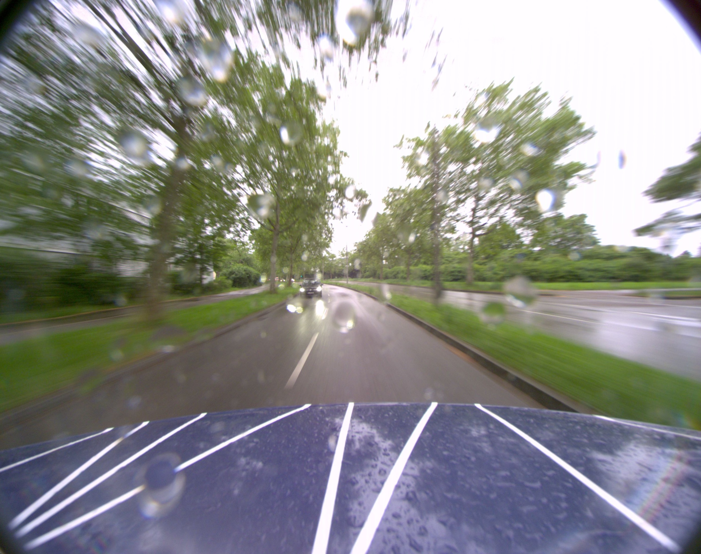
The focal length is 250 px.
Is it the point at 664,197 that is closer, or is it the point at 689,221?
the point at 664,197

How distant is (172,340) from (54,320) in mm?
8406

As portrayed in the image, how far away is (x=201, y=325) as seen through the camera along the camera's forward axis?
8097mm

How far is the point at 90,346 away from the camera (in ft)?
19.1

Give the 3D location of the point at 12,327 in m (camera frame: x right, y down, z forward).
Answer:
(-11.88, 1.69, 8.63)

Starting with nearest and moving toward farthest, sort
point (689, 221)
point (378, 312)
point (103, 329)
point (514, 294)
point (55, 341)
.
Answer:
1. point (55, 341)
2. point (103, 329)
3. point (378, 312)
4. point (514, 294)
5. point (689, 221)

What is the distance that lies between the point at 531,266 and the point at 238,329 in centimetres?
3699

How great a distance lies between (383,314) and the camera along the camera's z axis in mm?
10452

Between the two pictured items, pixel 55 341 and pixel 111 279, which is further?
pixel 111 279

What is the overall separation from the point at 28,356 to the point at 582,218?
5764 centimetres

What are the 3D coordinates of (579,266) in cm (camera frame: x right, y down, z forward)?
(2697, -162, 2915)

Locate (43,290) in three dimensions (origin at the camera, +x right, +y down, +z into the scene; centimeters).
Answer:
(-1276, 46, 1019)

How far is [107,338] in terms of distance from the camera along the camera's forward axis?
6268 mm

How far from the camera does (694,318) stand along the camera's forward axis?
7.82 m

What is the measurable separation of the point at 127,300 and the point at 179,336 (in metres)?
12.3

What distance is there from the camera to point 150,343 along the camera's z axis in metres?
6.03

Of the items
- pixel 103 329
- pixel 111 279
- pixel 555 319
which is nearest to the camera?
pixel 103 329

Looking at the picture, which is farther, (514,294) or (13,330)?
(514,294)

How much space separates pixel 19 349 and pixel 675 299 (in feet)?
84.4

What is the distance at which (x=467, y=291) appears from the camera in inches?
794

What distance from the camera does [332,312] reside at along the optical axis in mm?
11657

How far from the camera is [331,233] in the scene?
35.5 meters

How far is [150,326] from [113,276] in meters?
10.0
